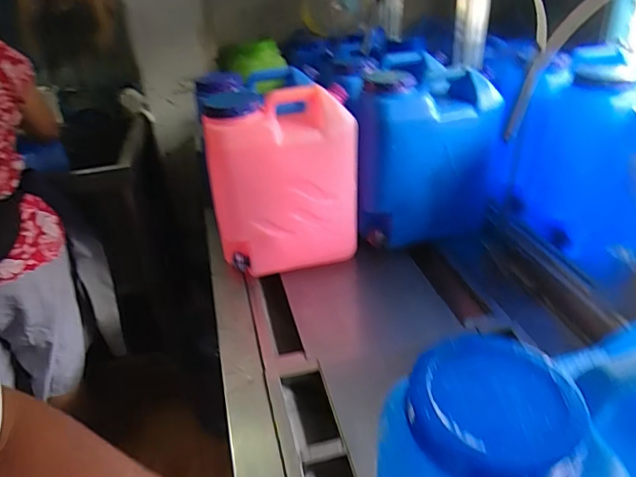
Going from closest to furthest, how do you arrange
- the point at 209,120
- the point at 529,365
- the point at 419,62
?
the point at 529,365 < the point at 209,120 < the point at 419,62

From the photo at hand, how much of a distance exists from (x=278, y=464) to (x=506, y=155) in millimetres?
816

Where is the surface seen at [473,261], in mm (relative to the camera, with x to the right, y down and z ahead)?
(365, 54, 1176)

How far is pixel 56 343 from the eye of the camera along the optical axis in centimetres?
112.6

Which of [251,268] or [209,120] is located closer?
[209,120]

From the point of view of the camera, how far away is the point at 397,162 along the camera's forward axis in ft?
3.671

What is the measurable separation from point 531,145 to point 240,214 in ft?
2.181

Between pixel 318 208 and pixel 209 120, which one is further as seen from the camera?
pixel 318 208

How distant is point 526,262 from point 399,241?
0.287m

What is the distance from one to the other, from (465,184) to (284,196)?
1.391ft

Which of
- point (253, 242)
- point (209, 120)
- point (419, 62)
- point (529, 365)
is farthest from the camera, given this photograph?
point (419, 62)

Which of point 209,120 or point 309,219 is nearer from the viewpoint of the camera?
point 209,120

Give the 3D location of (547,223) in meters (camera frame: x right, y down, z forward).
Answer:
(0.525, -0.034, 1.156)

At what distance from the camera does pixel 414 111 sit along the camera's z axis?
3.539 feet

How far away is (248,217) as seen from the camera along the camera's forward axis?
1.071 m

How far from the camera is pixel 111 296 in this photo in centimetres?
131.6

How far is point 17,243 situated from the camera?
998mm

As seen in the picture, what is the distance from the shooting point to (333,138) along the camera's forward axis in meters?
1.066

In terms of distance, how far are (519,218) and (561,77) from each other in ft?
1.080

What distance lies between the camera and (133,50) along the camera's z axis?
166.1cm

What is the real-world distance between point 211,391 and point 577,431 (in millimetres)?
1304

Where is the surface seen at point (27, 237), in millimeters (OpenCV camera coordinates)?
(-623, -2, 1023)

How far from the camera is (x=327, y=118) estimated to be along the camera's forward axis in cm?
104.8
